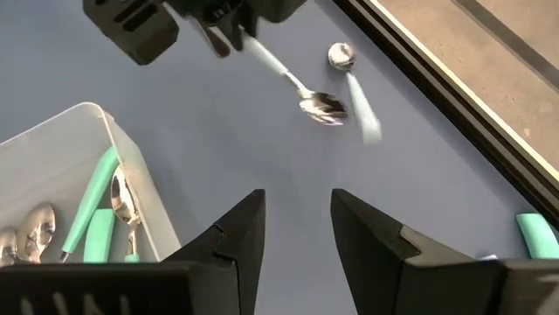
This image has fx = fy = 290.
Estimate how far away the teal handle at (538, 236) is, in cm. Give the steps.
True size ≈ 2.2 cm
Opposite edges: (525, 241), (552, 231)
Size in the image = sqrt((552 - 525)^2 + (241 - 231)^2) = 29 px
Distance = focal length * true size / size in the image = 290 * 2.2 / 29 = 22.0 cm
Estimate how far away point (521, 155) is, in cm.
25.0
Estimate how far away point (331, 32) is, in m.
0.327
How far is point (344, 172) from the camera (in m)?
0.271
